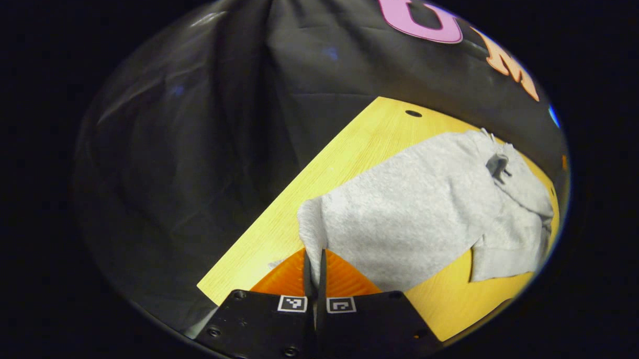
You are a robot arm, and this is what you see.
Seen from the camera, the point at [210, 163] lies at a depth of 35.2 centimetres.
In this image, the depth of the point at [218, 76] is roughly 27.8 centimetres.
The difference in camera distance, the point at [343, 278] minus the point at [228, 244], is -37.9 centimetres.
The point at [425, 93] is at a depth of 42.5 centimetres.
